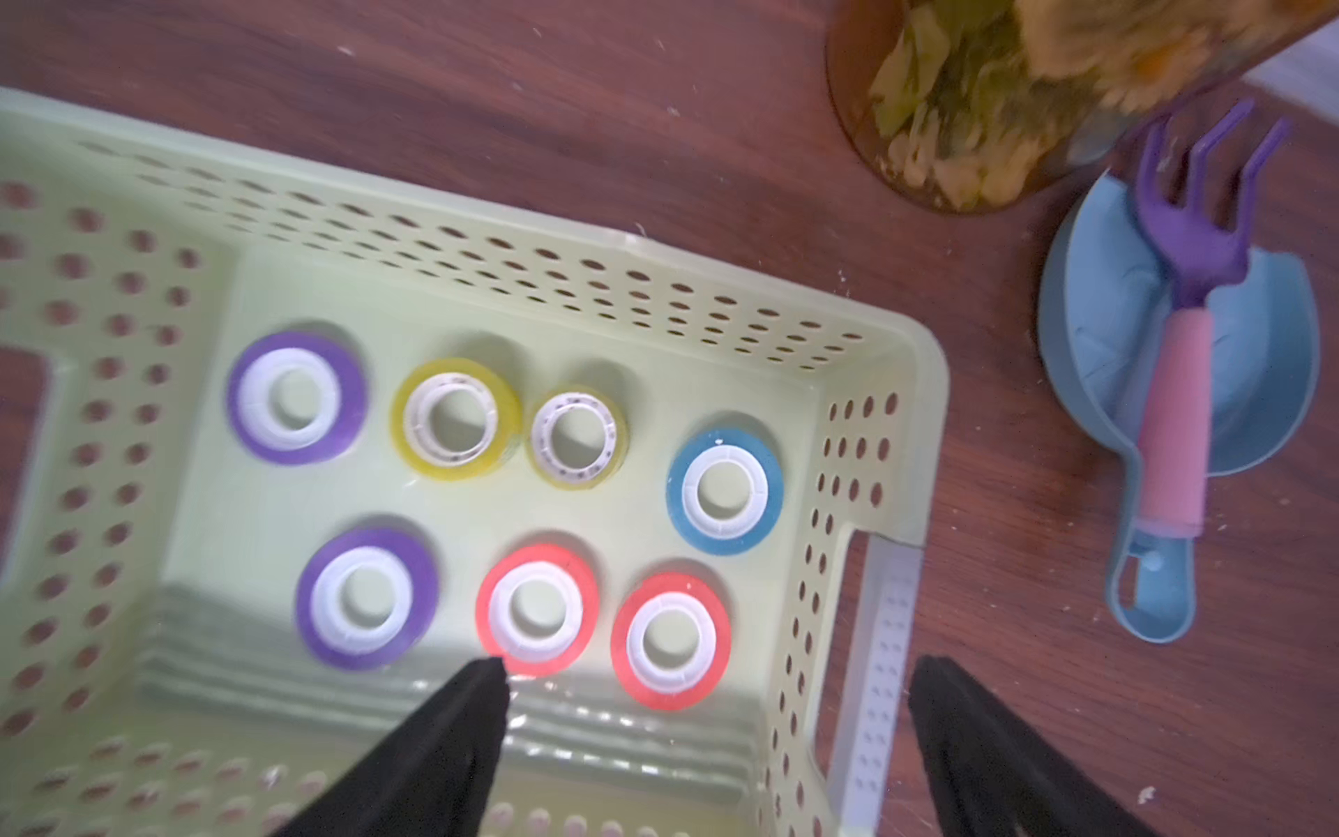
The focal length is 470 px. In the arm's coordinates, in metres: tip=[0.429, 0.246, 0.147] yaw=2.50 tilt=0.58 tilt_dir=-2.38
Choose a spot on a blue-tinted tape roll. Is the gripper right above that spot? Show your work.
Blue-tinted tape roll: pixel (713, 536)
Going straight down, the gripper lands at: (658, 567)
Error right in the picture ≈ 0.026 m
Error up in the picture ≈ 0.014 m
Picture right, in the arm's axes = (cos(yaw), sin(yaw)) = (cos(2.50), sin(2.50)) = (-0.801, 0.598)
Picture up, in the arm's axes = (-sin(yaw), cos(yaw)) = (-0.598, -0.801)
Move = error right × picture right + error up × picture up = 0.026 × (-0.801, 0.598) + 0.014 × (-0.598, -0.801) = (-0.029, 0.004) m
New position = tip + move = (0.429, 0.246) + (-0.029, 0.004) = (0.400, 0.250) m
Distance to move = √((-0.029)² + 0.004²) = 0.029 m
Lined up (within 0.02 m)? 0.029 ≥ 0.02, so no
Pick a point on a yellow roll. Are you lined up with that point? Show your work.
Yellow roll: pixel (439, 379)
Going straight down, the gripper lands at: (658, 567)
Error right in the picture ≈ -0.098 m
Error up in the picture ≈ 0.080 m
Picture right, in the arm's axes = (cos(yaw), sin(yaw)) = (cos(2.50), sin(2.50)) = (-0.801, 0.598)
Picture up, in the arm's axes = (-sin(yaw), cos(yaw)) = (-0.598, -0.801)
Move = error right × picture right + error up × picture up = -0.098 × (-0.801, 0.598) + 0.080 × (-0.598, -0.801) = (0.031, -0.123) m
New position = tip + move = (0.429, 0.246) + (0.031, -0.123) = (0.460, 0.123) m
Distance to move = √(0.031² + (-0.123)²) = 0.127 m
Lined up (within 0.02 m)? 0.127 ≥ 0.02, so no
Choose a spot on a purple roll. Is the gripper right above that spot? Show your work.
Purple roll: pixel (286, 353)
Going straight down, the gripper lands at: (658, 567)
Error right in the picture ≈ -0.165 m
Error up in the picture ≈ 0.090 m
Picture right, in the arm's axes = (cos(yaw), sin(yaw)) = (cos(2.50), sin(2.50)) = (-0.801, 0.598)
Picture up, in the arm's axes = (-sin(yaw), cos(yaw)) = (-0.598, -0.801)
Move = error right × picture right + error up × picture up = -0.165 × (-0.801, 0.598) + 0.090 × (-0.598, -0.801) = (0.078, -0.171) m
New position = tip + move = (0.429, 0.246) + (0.078, -0.171) = (0.507, 0.075) m
Distance to move = √(0.078² + (-0.171)²) = 0.188 m
Lined up (within 0.02 m)? 0.188 ≥ 0.02, so no
